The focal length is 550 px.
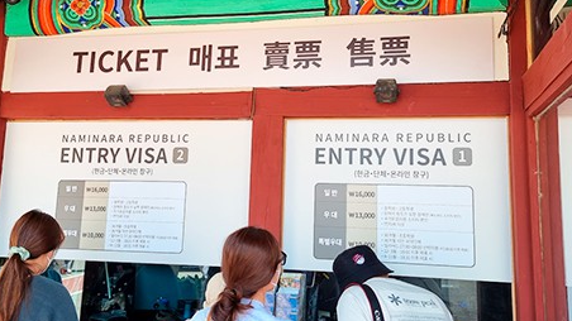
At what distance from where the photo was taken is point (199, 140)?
2.75 meters

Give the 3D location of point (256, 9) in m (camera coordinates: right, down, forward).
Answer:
(-0.14, -0.72, 2.57)

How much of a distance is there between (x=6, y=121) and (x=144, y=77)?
33.2 inches

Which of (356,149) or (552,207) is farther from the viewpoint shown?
(356,149)

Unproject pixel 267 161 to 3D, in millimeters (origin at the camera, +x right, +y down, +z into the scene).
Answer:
(-87, 2, 2592)

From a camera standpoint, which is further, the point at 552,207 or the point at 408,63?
the point at 408,63

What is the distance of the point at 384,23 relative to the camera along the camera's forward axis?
2.59 meters

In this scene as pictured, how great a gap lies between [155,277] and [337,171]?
1.06 m

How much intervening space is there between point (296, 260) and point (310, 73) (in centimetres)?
88

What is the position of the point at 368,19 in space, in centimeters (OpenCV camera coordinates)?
(40, -67, 261)

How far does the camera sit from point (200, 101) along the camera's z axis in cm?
273

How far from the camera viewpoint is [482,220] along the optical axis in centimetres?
240

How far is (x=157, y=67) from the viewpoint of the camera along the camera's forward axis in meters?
2.82

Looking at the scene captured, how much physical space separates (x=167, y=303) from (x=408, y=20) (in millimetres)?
1813

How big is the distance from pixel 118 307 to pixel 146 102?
105 centimetres

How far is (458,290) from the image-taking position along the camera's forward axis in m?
2.40

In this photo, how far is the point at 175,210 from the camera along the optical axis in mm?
2741

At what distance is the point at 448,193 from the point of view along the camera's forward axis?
2.44 meters

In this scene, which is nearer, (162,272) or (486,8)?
(486,8)

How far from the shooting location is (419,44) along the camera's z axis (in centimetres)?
254

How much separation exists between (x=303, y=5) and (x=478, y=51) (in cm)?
82
